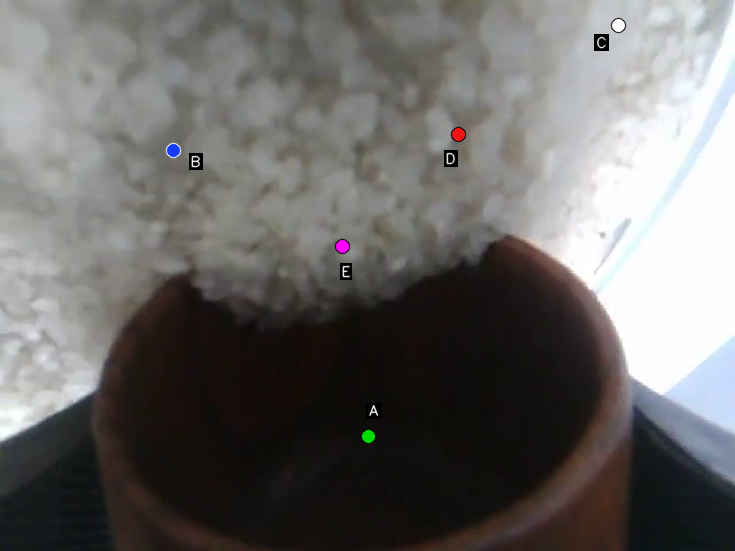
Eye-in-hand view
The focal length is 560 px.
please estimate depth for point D ~0.092 metres
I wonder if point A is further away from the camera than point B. yes
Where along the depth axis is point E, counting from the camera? ~0.099 metres
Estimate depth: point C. ~0.089 metres
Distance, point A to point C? ~0.093 metres
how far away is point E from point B ~0.033 metres
